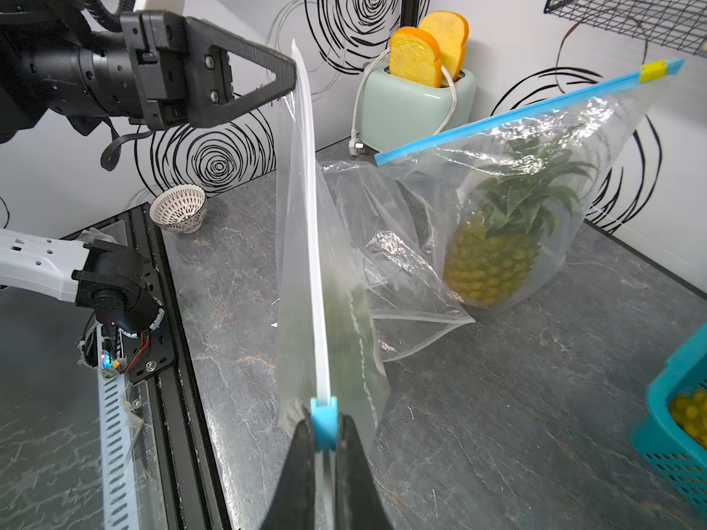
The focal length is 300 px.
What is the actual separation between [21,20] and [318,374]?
0.294 m

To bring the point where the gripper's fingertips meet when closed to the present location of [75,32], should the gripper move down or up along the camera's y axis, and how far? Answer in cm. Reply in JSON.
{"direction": "up", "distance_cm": 20.6}

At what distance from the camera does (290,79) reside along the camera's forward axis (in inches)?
8.76

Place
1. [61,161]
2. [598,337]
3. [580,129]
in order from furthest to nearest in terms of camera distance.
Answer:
1. [61,161]
2. [598,337]
3. [580,129]

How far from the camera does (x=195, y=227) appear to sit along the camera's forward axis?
585mm

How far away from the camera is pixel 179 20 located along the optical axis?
0.615 feet

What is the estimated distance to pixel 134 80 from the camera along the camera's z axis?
0.666 feet

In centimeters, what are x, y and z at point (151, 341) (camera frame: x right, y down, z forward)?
(-32.6, 11.5, 44.5)

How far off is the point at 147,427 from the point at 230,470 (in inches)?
5.29

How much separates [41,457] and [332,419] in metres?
0.536

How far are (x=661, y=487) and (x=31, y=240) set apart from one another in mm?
775

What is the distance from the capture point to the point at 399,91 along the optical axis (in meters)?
0.581

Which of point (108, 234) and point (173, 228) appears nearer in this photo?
point (173, 228)

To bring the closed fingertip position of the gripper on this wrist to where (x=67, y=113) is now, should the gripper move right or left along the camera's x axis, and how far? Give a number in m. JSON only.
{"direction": "left", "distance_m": 0.228}

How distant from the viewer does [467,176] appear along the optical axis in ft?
1.123

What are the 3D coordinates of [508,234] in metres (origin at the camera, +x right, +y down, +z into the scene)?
(0.180, -0.034, 0.369)

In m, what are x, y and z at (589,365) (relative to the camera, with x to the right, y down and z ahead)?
(0.314, 0.126, 0.433)

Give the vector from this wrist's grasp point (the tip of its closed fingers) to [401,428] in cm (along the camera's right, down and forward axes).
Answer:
(6.9, 14.4, 29.3)

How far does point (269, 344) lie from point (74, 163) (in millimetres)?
528

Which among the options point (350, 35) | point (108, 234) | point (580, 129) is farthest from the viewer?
point (350, 35)

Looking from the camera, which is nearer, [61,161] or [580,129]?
[580,129]

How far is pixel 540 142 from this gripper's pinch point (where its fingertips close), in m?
0.315

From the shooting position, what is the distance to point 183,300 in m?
0.501

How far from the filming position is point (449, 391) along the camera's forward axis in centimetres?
41.4

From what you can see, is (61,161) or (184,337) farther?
(61,161)

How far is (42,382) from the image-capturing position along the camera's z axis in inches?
16.37

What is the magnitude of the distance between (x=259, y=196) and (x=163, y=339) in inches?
13.44
